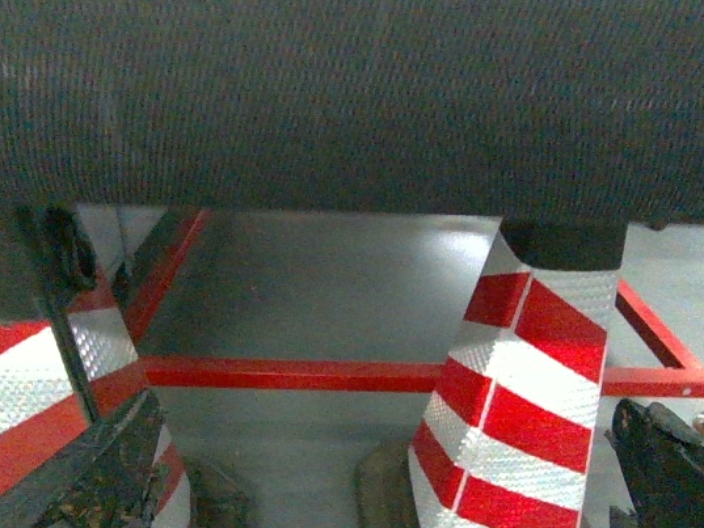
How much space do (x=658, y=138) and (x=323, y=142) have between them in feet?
0.246

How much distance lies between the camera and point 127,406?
0.097 metres

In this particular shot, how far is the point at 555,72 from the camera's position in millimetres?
112

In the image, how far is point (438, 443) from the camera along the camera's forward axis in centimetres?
68.9

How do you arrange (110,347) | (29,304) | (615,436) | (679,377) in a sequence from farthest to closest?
(679,377)
(110,347)
(29,304)
(615,436)

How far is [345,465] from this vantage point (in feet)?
2.972

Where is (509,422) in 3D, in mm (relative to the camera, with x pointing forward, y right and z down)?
(585, 176, 178)

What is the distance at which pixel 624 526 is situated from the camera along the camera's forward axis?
0.091 m

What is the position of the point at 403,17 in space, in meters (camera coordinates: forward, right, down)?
(0.106, 0.010, -0.048)

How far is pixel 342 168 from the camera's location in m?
0.122

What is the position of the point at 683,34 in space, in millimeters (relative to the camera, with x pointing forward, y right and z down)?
(111, 67, -47)

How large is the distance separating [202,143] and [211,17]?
0.025 meters

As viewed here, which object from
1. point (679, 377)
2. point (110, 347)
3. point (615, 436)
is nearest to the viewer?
point (615, 436)

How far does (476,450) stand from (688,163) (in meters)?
0.539

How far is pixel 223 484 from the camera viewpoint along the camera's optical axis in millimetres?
792

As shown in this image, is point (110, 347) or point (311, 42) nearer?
point (311, 42)

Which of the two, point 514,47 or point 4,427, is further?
point 4,427

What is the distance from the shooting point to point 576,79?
113 mm

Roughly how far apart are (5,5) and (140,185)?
0.042m

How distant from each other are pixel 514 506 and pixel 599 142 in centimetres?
62.1

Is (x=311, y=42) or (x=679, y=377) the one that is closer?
(x=311, y=42)

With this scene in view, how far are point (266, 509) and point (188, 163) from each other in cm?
82.4

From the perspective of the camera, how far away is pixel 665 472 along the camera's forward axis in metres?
0.086
